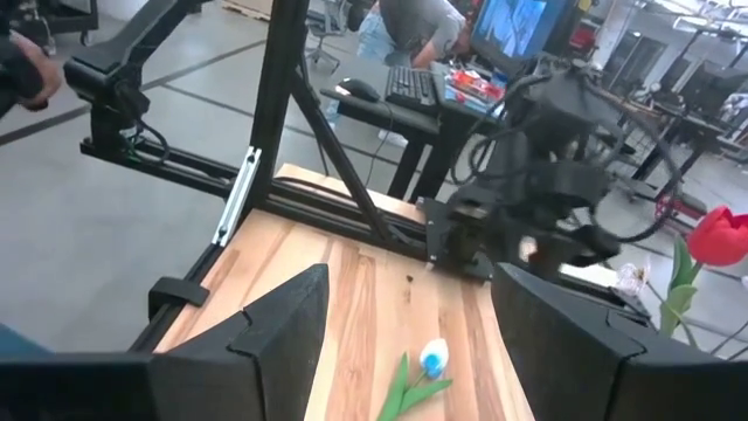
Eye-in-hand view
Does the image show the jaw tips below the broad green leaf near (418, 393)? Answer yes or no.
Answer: No.
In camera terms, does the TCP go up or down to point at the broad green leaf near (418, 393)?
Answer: Down.
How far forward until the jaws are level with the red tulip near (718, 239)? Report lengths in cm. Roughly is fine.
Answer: Around 16 cm.
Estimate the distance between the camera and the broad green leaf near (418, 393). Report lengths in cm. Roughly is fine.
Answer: Around 43 cm.
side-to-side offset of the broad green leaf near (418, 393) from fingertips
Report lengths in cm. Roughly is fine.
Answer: 4 cm right.
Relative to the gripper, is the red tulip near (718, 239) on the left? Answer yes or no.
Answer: No.
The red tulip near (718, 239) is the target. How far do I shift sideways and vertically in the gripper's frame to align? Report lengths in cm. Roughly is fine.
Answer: 25 cm right, then 6 cm down.
